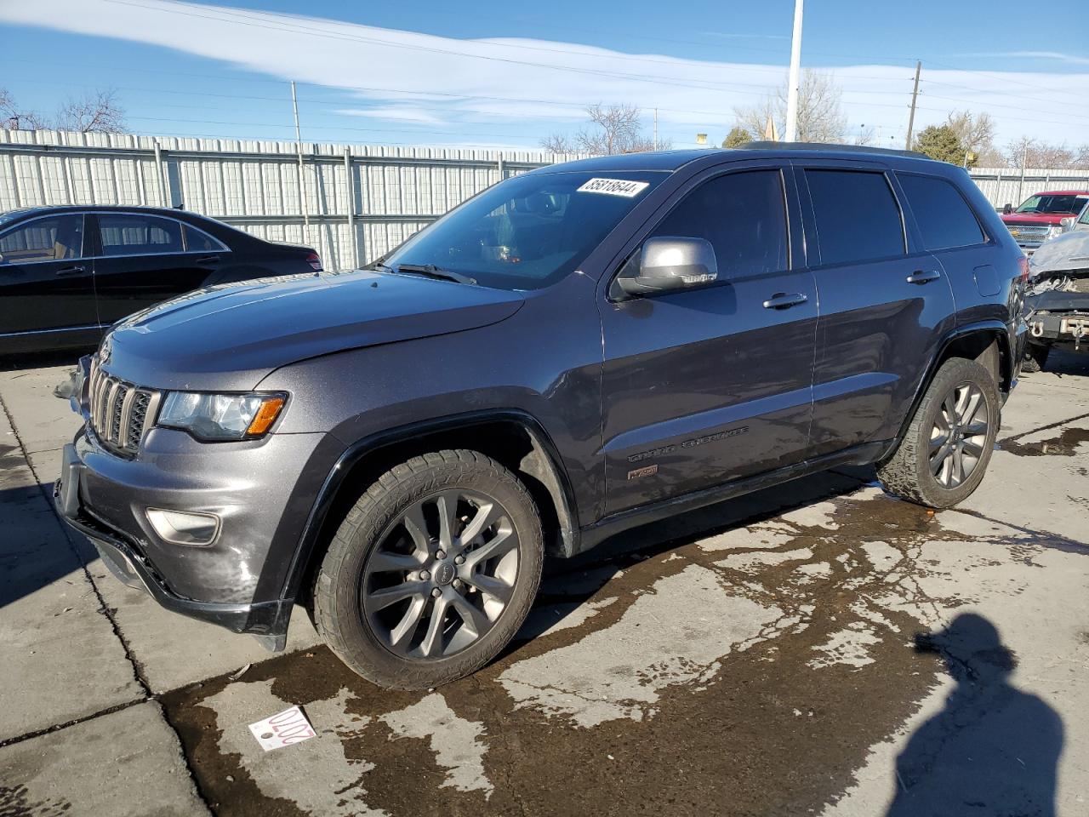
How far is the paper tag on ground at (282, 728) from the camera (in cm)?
285.0
